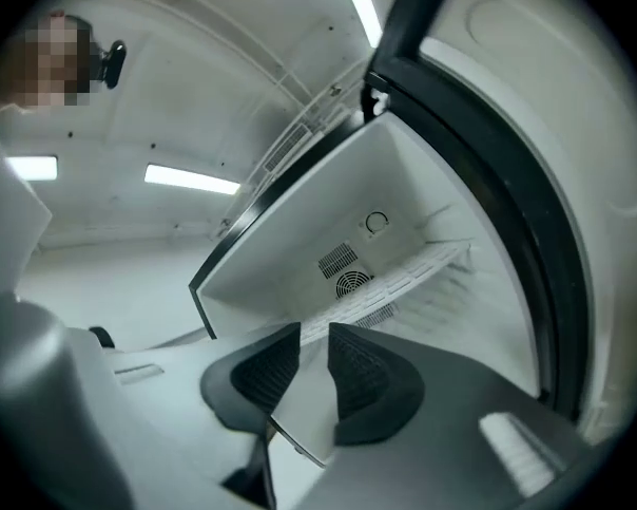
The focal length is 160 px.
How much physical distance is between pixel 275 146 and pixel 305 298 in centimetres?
238.5

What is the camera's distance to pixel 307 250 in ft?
1.247

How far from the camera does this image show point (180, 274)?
214.5cm

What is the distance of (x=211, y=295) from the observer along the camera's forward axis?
0.255m

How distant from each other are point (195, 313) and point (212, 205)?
193.7cm

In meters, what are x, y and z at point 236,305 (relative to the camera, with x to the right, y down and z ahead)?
(-0.161, 0.101, 0.288)

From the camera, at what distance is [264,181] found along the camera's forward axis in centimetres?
264.7

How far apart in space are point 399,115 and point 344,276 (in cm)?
30.2

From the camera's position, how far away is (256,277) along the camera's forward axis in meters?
0.332

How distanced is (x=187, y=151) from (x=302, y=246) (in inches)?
100.13

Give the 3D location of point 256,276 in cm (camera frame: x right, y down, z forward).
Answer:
(-13.1, 4.6, 32.6)

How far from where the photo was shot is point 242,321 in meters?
0.278

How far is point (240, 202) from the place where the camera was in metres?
2.821

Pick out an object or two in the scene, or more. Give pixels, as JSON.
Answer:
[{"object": "shelf", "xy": [402, 277]}]

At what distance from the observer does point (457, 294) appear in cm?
26.7

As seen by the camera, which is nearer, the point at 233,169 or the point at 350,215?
the point at 350,215

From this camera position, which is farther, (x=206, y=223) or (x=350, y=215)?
(x=206, y=223)

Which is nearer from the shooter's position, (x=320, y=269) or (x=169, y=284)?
(x=320, y=269)
